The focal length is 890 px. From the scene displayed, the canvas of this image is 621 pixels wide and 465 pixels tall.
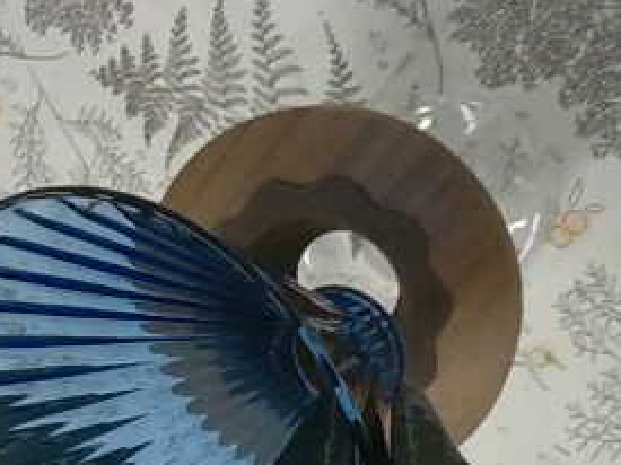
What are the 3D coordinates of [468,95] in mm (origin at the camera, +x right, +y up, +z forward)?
(61, 52, 343)

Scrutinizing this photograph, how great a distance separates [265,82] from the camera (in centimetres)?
37.2

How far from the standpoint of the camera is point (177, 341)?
7.09 inches

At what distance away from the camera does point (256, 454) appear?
7.26 inches

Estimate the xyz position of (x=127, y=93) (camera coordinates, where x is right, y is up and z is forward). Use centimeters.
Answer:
(-7.9, 6.0, 39.6)

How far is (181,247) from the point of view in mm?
154

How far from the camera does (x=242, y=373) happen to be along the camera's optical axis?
0.19 meters

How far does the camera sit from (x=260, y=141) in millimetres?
221

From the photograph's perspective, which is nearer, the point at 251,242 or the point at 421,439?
the point at 421,439

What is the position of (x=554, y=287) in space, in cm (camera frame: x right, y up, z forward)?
(9.8, -2.2, 34.7)

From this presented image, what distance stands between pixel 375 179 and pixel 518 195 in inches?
5.86

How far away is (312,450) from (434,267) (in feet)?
0.36

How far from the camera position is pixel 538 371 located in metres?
0.36

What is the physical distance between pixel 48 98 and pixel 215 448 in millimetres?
266

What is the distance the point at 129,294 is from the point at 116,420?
0.094 ft

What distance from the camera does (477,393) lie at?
214 millimetres

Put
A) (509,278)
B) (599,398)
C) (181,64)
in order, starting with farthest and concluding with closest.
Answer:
1. (181,64)
2. (599,398)
3. (509,278)

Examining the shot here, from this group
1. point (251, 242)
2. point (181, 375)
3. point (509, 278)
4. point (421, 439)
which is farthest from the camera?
point (251, 242)

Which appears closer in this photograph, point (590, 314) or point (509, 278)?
point (509, 278)

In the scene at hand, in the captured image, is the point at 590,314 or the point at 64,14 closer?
the point at 590,314

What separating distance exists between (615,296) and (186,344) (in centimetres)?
21.4

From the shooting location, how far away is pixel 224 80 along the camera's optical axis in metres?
0.38

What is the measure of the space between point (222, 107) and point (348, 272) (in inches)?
3.45
